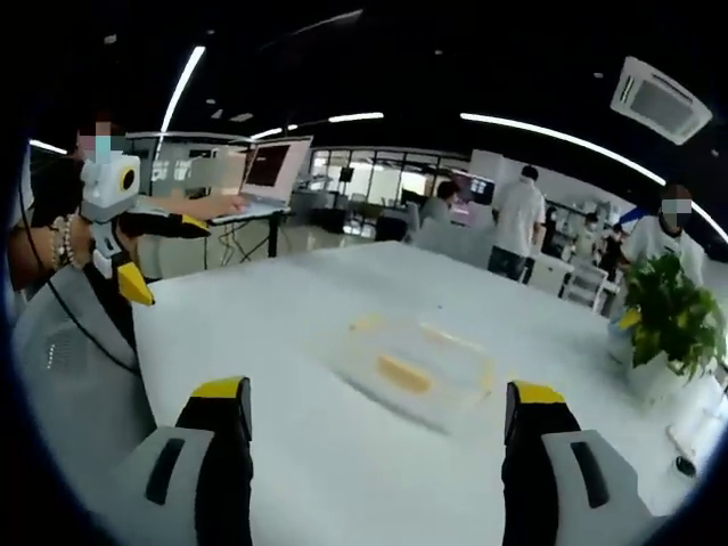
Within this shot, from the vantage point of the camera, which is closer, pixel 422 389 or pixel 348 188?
pixel 422 389

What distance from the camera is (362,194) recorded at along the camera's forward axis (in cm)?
504.5

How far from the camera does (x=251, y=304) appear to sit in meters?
0.433

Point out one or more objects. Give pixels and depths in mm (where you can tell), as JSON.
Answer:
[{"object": "laptop", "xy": [268, 171], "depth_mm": 758}, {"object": "plant", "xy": [665, 312]}, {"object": "container", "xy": [416, 365]}]

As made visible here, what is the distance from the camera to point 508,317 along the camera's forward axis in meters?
0.553

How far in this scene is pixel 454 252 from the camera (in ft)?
4.548

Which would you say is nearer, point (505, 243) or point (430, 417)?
point (430, 417)

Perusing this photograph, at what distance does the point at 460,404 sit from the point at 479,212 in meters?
3.320

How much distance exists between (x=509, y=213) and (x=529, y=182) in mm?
482

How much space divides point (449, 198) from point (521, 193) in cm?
82.1

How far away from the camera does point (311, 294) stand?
1.705 feet

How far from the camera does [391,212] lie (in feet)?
13.917

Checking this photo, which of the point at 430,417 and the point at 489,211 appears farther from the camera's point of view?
the point at 489,211

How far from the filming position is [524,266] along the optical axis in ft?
7.139

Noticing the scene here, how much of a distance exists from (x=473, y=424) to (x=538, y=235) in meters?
2.932

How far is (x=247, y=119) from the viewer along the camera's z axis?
4079mm

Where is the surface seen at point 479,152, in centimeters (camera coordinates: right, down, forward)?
(224.5, -241.3, 394.9)

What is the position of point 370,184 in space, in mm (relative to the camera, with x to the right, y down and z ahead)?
(136, -1919, 4958)
